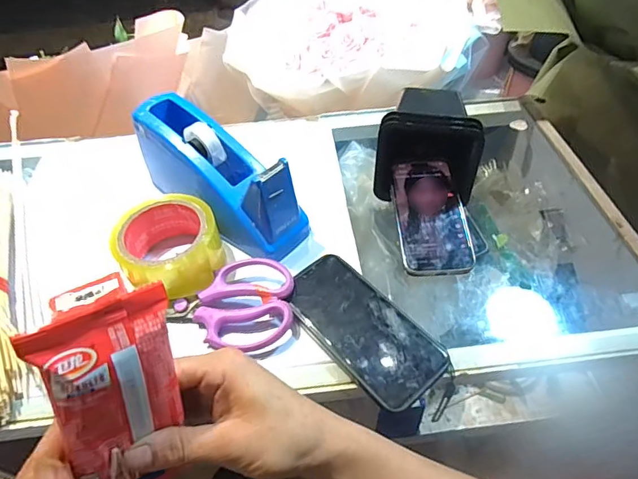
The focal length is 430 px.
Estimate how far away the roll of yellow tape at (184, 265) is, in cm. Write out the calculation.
Opposite edges: (108, 247), (224, 247)
Physical span across the view ≈ 11.8 cm
Span in the image = 224 - 108 = 116 px
Distance = focal length × physical span / span in the image = 430 × 11.8 / 116 = 43.7 cm
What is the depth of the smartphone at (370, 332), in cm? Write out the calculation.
Opposite edges: (301, 270), (426, 391)
Physical span across the view ≈ 16.0 cm
Span in the image = √((426 - 301)² + (391 - 270)²) = 174 px
Distance = focal length × physical span / span in the image = 430 × 16.0 / 174 = 39.5 cm
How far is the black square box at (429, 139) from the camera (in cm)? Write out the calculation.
Opposite edges: (454, 91), (454, 192)
Physical span across the view ≈ 11.8 cm
Span in the image = 192 - 91 = 101 px
Distance = focal length × physical span / span in the image = 430 × 11.8 / 101 = 50.2 cm
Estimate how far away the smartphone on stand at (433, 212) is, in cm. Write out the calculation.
Opposite edges: (423, 162), (441, 275)
Physical span across the view ≈ 12.4 cm
Span in the image = √((441 - 423)² + (275 - 162)²) = 114 px
Distance = focal length × physical span / span in the image = 430 × 12.4 / 114 = 46.8 cm
